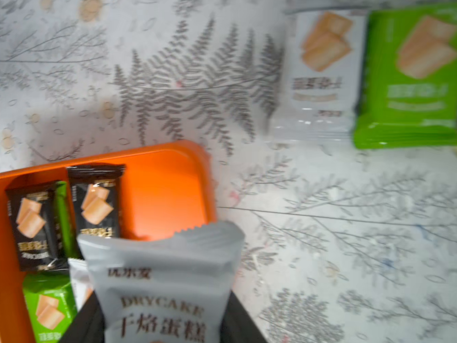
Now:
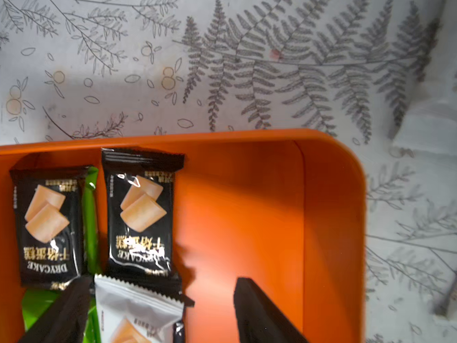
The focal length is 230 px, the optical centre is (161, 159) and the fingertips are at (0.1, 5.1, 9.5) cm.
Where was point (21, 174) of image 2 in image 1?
[13, 191]
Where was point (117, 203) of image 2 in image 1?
[79, 205]
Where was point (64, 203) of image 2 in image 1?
[41, 208]
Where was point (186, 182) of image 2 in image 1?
[129, 184]
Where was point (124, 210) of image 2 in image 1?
[85, 210]
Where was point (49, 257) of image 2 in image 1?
[36, 248]
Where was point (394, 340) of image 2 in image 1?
[298, 291]
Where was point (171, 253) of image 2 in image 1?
[119, 237]
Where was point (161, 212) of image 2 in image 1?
[109, 208]
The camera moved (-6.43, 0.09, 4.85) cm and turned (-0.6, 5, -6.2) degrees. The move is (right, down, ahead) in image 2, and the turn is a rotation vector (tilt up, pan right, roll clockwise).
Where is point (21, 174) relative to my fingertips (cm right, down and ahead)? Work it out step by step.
Match in image 1: (13, 191)
Lens distortion: small
Without the rotation = (13, 191) rotated by (0.6, -5, 6.2) degrees = (-20, 172)
Shift in x = -20 - 21 = -41 px
Pixels from centre = -20 - 161 = -181 px
Depth = (focal length * move right - pixels from centre * move ahead) / shift = (230 * (-6.43) - (-181) * 4.85) / (-41) = (-1478.9 - (-877.85)) / (-41) = -601.05 / (-41) = 14.7 cm
Right of the camera = (x - centre x) * depth / focal length = (21 - 161) * 14.7 / 230 = -8.9 cm
Down from the camera = (y - centre y) * depth / focal length = (174 - 159) * 14.7 / 230 = 1.0 cm
Offset = (right, down, depth) - fingertips = (-8.9, 1.0, 14.7) - (0.1, 5.1, 9.5) = (-9.0, -4.1, 5.2) cm
Between the fingers? no
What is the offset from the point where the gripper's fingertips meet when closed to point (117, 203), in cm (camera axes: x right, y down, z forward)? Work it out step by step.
Match in image 1: (79, 205)
Lens distortion: small
Without the rotation = (79, 205) rotated by (0.6, -5, 6.2) degrees = (51, 194)
Shift in x = 51 - 117 = -66 px
Pixels from centre = 51 - 161 = -110 px
Depth = (focal length * move right - pixels from centre * move ahead) / shift = (230 * (-6.43) - (-110) * 4.85) / (-66) = (-1478.9 - (-533.5)) / (-66) = -945.4 / (-66) = 14.3 cm
Right of the camera: about -2.7 cm
Down from the camera: about 2.5 cm
Offset = (right, down, depth) - fingertips = (-2.7, 2.5, 14.3) - (0.1, 5.1, 9.5) = (-2.8, -2.6, 4.8) cm
Between the fingers? no
